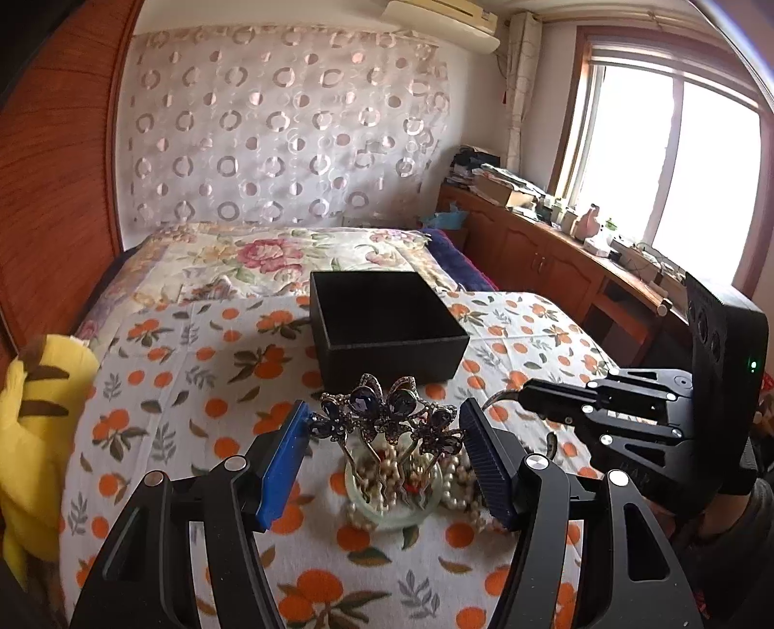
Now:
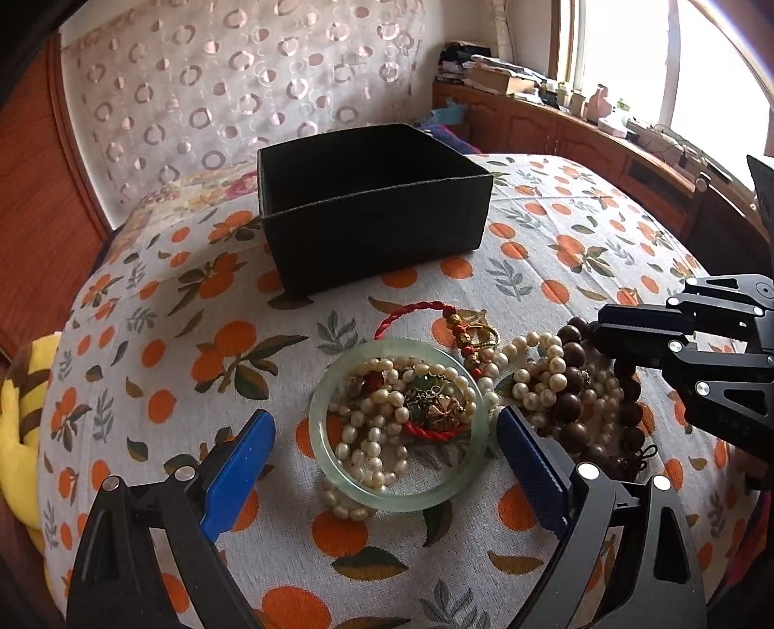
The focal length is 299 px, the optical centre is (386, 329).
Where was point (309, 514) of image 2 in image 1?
[335, 526]
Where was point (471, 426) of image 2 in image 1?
[433, 486]
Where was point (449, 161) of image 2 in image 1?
[444, 317]
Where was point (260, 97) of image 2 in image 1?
[285, 162]
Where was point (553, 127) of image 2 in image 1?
[542, 244]
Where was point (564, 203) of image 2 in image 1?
[524, 343]
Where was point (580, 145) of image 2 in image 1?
[564, 263]
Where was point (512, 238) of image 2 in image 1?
[477, 372]
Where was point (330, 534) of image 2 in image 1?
[348, 538]
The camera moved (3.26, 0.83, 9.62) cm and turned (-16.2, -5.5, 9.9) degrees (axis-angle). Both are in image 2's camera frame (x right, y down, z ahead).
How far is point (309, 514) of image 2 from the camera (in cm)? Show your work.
Same point in image 1: (335, 526)
Lens distortion: too large to triangulate
Depth by eye ≈ 9.7 cm
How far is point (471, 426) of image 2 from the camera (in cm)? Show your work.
Same point in image 1: (433, 486)
Lens distortion: too large to triangulate
Depth by eye ≈ 11.4 cm
